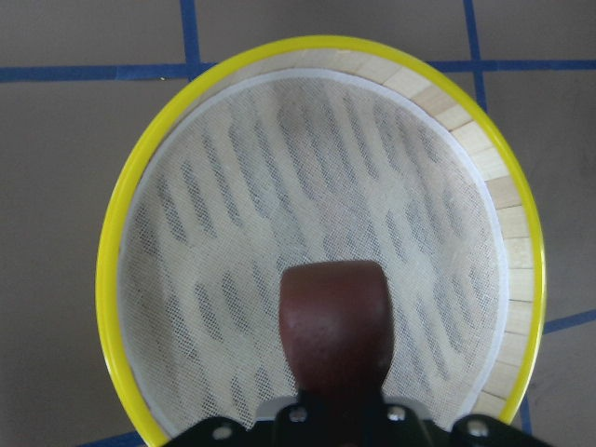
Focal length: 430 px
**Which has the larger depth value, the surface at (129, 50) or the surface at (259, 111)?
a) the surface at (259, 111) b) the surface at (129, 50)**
b

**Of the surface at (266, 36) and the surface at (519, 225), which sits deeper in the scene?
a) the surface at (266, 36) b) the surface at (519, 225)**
a

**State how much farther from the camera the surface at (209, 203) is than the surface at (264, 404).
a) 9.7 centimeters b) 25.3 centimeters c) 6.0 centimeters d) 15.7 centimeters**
a

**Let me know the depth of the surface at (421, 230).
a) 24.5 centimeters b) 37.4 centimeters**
a

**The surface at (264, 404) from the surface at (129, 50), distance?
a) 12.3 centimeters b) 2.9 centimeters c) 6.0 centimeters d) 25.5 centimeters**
d

